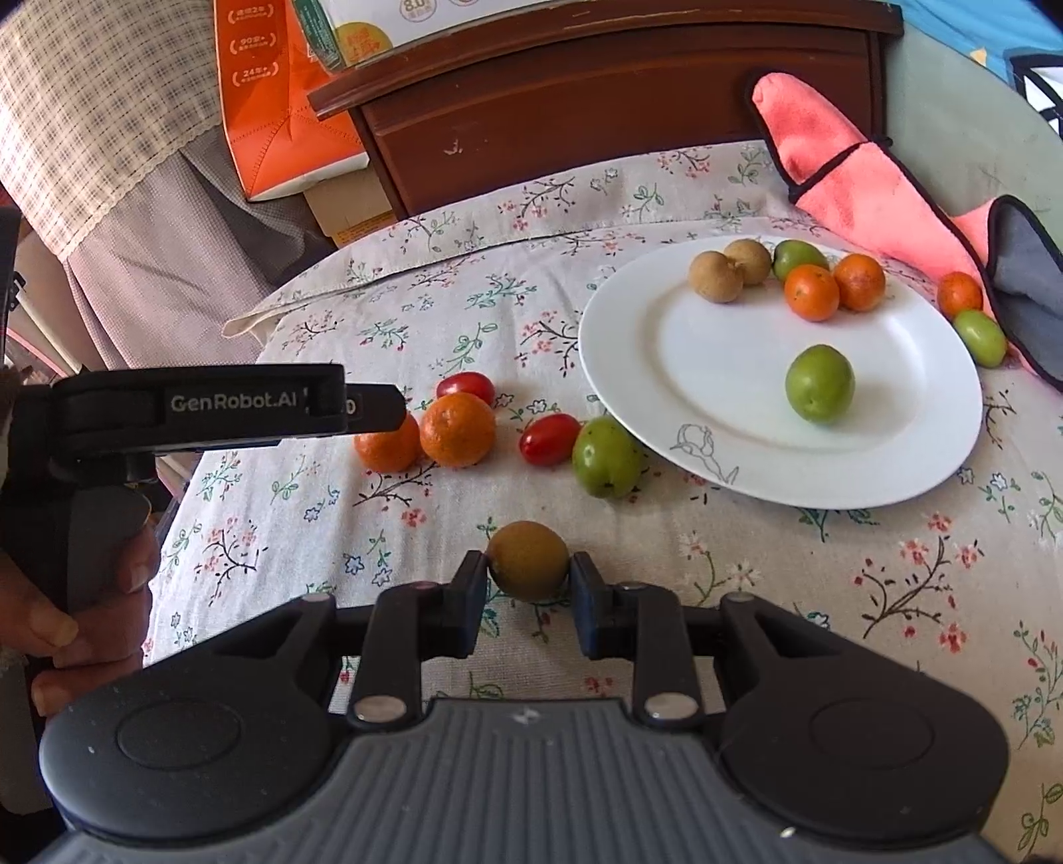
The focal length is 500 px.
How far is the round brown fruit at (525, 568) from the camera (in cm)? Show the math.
Real size ≈ 2.3 cm
Edges: (521, 601), (533, 521)
Apparent size = sqrt((533 - 521)^2 + (601 - 521)^2) = 81 px
Depth = focal length * real size / apparent size = 500 * 2.3 / 81 = 14.2 cm
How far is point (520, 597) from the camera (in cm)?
13.8
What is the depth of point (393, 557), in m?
0.20
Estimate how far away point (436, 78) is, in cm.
29.9
